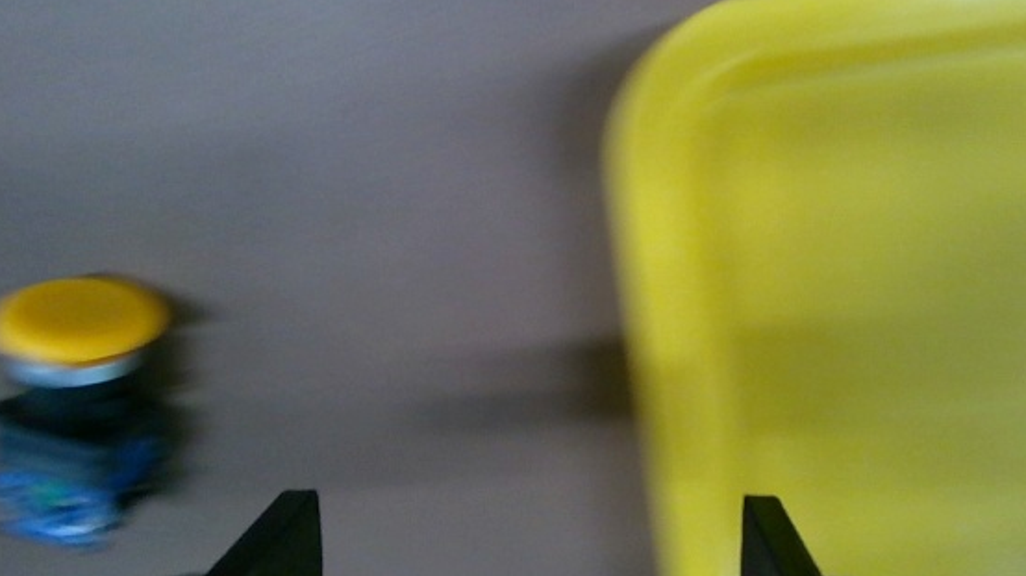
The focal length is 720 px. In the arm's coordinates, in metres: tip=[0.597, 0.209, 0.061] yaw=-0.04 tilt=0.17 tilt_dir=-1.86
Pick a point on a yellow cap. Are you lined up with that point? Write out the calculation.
Yellow cap: pixel (73, 323)
Where the gripper would land: (558, 384)
Error right in the picture ≈ -0.131 m
Error up in the picture ≈ 0.031 m
Picture right, in the arm's axes = (cos(yaw), sin(yaw)) = (cos(-0.04), sin(-0.04)) = (0.999, -0.040)
Picture up, in the arm's axes = (-sin(yaw), cos(yaw)) = (0.040, 0.999)
Move = error right × picture right + error up × picture up = -0.131 × (0.999, -0.040) + 0.031 × (0.040, 0.999) = (-0.130, 0.036) m
Goal = tip + move = (0.597, 0.209) + (-0.130, 0.036) = (0.467, 0.245) m
Distance to move = √((-0.130)² + 0.036²) = 0.135 m
Lined up (within 0.02 m)? 0.135 ≥ 0.02, so no
